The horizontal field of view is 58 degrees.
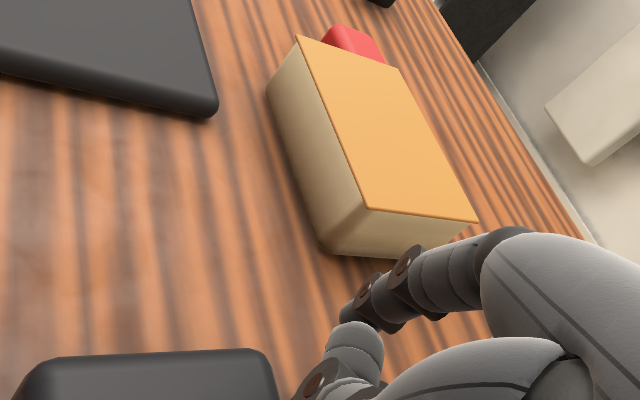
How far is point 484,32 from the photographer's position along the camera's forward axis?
8.003 feet

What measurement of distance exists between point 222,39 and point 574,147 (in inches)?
88.56

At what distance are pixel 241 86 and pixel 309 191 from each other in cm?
10.4

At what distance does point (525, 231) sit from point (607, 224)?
2565 millimetres

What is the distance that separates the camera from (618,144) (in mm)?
2293

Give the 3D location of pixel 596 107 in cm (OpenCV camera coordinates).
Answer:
(111.6, -37.3, 233.1)

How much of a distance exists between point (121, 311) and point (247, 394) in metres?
0.081

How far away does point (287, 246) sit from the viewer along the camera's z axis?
341mm

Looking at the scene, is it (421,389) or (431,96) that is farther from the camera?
(431,96)

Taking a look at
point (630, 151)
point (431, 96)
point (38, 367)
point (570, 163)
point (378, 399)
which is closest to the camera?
point (378, 399)

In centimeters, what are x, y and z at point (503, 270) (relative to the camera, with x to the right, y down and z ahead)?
(3.6, 1.4, 11.3)

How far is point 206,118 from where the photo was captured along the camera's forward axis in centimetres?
37.0

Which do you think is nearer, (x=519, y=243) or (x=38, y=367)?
(x=519, y=243)

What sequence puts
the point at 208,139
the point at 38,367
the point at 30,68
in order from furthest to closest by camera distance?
1. the point at 208,139
2. the point at 30,68
3. the point at 38,367

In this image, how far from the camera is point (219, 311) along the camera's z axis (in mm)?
285

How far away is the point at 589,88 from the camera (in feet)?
7.753

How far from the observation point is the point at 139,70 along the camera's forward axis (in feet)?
1.092

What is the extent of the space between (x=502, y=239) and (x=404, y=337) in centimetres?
23.1

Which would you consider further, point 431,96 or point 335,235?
point 431,96

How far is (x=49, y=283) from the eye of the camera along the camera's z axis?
244 millimetres

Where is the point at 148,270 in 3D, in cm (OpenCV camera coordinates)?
(-8.2, 3.4, 27.6)

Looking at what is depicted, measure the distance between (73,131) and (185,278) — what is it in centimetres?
9.8

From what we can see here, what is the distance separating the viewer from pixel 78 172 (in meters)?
0.287
